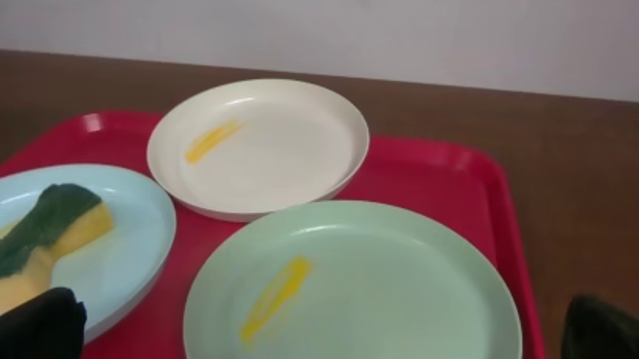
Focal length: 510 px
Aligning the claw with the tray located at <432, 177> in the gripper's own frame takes 9.6 cm right and 14.4 cm down.
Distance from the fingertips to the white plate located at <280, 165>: 34.5 cm.
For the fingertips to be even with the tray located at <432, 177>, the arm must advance 30.6 cm.
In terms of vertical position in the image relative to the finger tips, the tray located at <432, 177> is further up.
